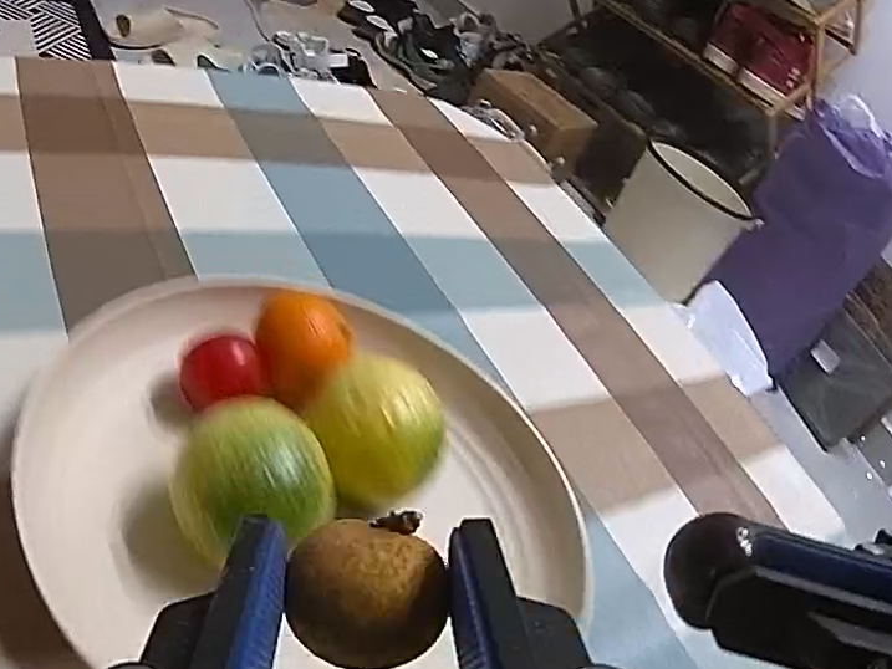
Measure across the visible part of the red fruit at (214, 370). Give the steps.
Real span ≈ 3.0 cm
Edges: (178, 380), (261, 359)
Span in the image = sqrt((261 - 178)^2 + (380 - 359)^2) = 86 px
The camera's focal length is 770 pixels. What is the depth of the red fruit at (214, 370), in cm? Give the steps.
Depth = focal length * real span / span in the image = 770 * 3.0 / 86 = 26.9 cm
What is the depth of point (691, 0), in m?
1.470
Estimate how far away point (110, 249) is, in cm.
32.5
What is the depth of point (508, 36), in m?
1.976
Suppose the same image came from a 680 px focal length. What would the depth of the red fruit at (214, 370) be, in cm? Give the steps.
Depth = focal length * real span / span in the image = 680 * 3.0 / 86 = 23.7 cm
